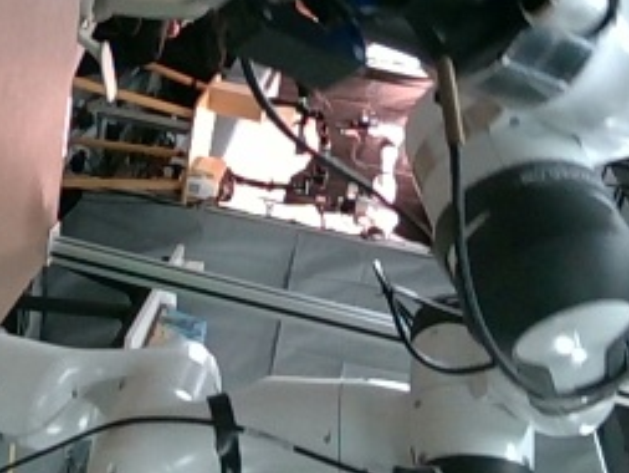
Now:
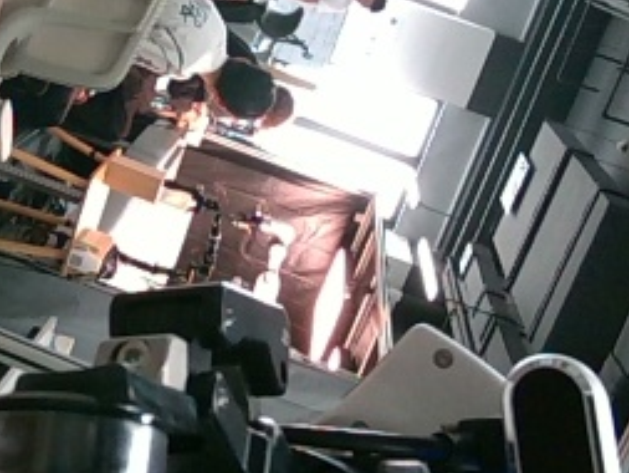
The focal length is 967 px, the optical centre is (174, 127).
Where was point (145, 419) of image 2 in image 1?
moved
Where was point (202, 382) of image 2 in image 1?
moved
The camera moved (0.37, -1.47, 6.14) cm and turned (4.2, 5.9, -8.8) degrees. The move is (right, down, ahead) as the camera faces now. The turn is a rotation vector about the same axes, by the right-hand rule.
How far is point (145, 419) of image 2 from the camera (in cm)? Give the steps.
In image 1: it moved, so can't triangulate
Estimated depth ≈ 22.3 cm
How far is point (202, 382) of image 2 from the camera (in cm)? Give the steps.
In image 1: it moved, so can't triangulate
Estimated depth ≈ 28.8 cm
